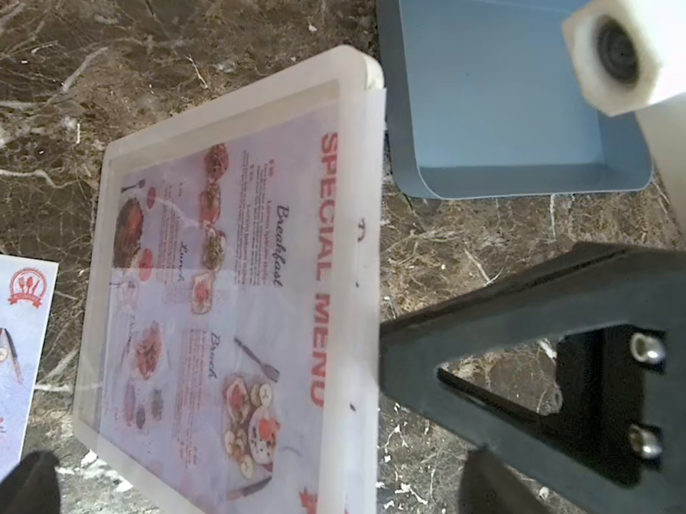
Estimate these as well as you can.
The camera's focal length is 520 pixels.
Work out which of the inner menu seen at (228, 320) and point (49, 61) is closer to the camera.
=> The inner menu seen at (228, 320)
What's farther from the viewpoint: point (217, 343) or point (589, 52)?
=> Point (217, 343)
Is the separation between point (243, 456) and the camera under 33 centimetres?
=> Yes
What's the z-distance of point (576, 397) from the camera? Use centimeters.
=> Approximately 16.9 centimetres
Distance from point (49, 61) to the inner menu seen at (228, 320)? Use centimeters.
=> Approximately 22.3 centimetres
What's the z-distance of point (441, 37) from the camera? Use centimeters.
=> Approximately 45.6 centimetres
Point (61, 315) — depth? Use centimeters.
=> Approximately 30.0 centimetres
